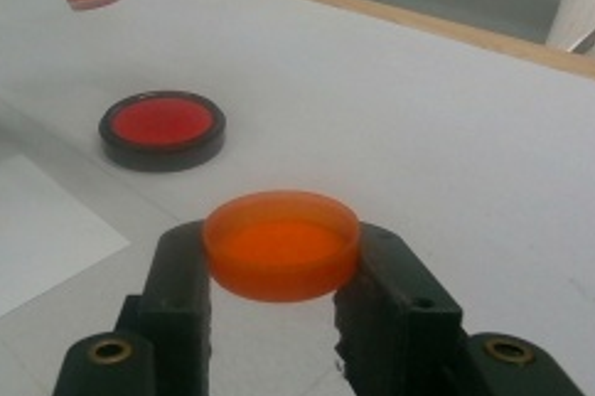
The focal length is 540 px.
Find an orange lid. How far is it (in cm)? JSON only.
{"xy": [281, 234], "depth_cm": 10.7}
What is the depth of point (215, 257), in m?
0.095
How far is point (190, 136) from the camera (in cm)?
27.9
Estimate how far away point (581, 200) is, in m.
0.255
